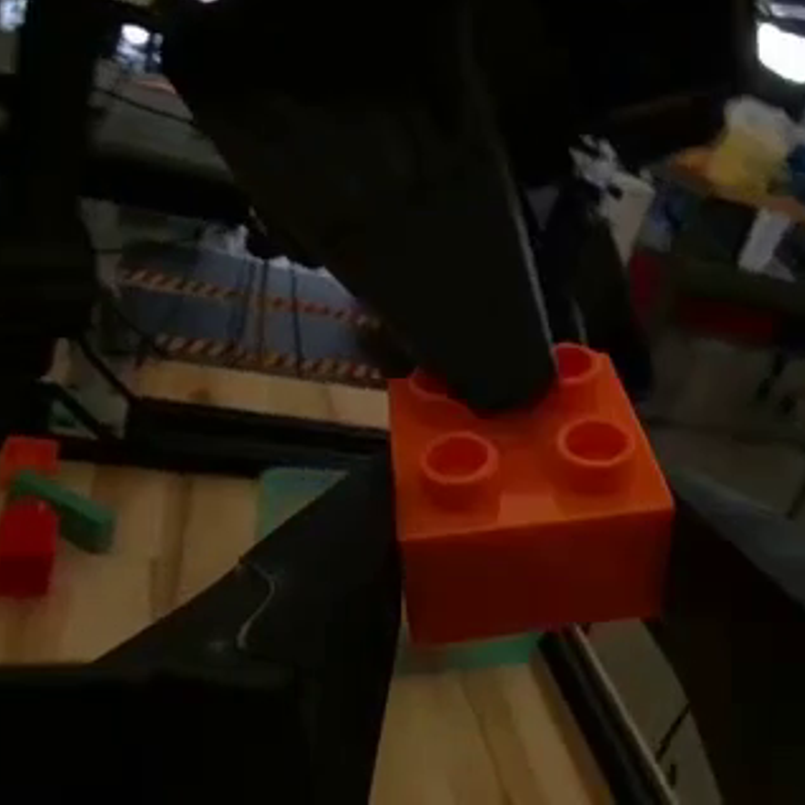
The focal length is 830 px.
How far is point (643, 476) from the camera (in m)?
0.096
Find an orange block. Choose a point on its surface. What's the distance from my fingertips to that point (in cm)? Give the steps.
Where the fingertips would meet: pixel (537, 491), depth: about 10.9 cm
Orange block: pixel (529, 514), depth: about 9.1 cm
Ahead = object depth - fingertip depth = 9.1 - 10.9 = -1.8 cm
Right of the fingertips: about -0.3 cm
Down from the fingertips: about -0.1 cm
Distance = sqrt(ahead^2 + right^2 + down^2) = sqrt((-1.8)^2 + (-0.3)^2 + (-0.1)^2) = 1.8 cm
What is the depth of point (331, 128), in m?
0.129
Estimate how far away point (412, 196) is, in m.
0.118
